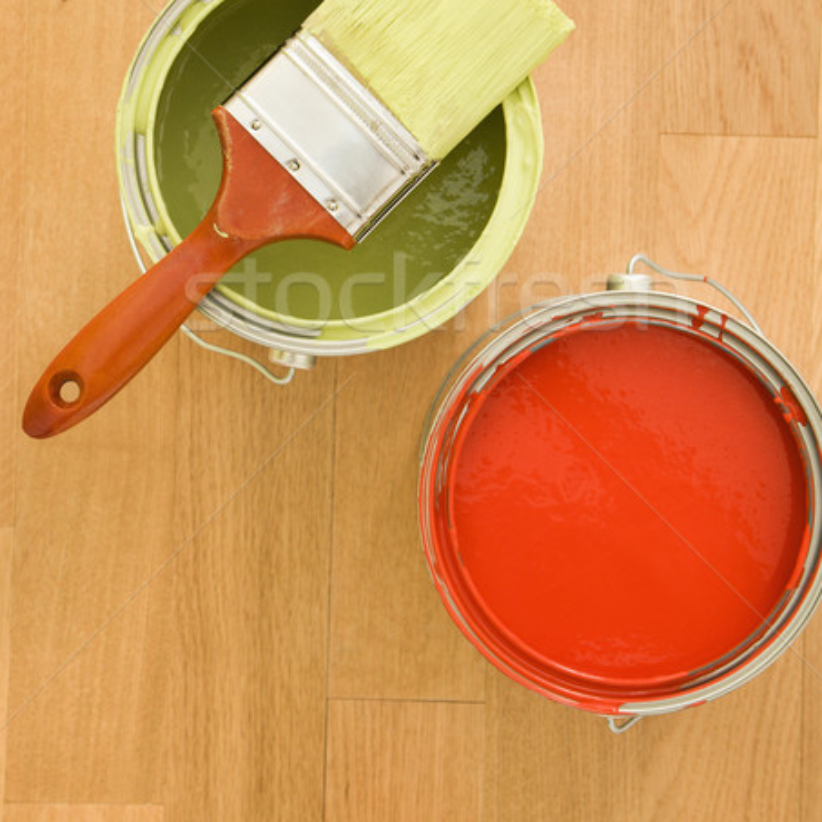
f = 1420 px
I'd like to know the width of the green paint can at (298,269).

Width-wise, the green paint can at (298,269) comes in at 16.8 cm.

